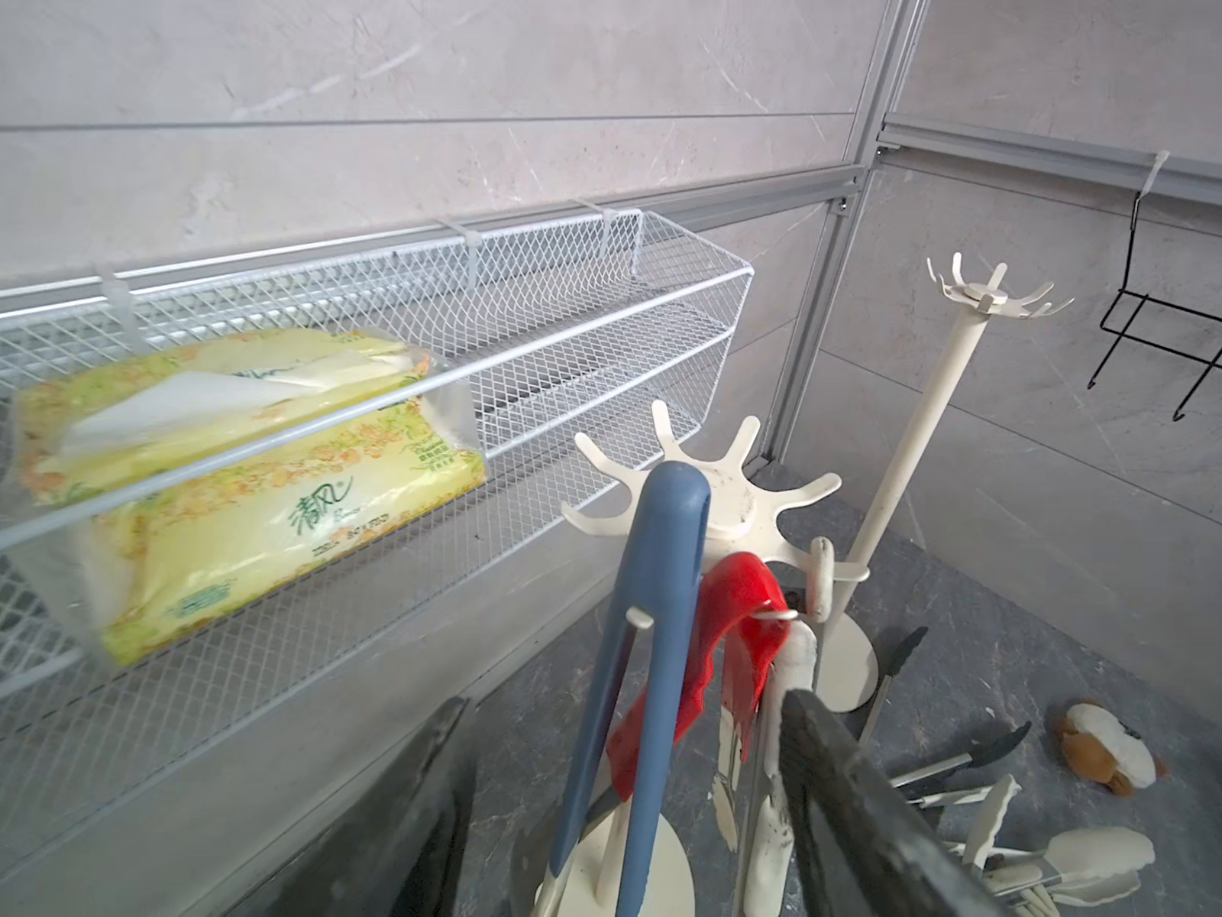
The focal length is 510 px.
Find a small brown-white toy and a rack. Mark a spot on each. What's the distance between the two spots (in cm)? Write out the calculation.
Small brown-white toy: at (1110, 756), depth ≈ 49.9 cm
Rack: at (610, 284), depth ≈ 40.0 cm
Difference in the image plane ≈ 62.8 cm
Depth difference = 49.9 - 40.0 = 9.9 cm
Straight-line distance = √(difference in the image plane² + depth difference²) = √(62.8² + 9.9²) = 63.6 cm
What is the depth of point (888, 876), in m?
0.063
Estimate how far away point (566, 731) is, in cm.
49.8
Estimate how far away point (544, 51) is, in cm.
30.1
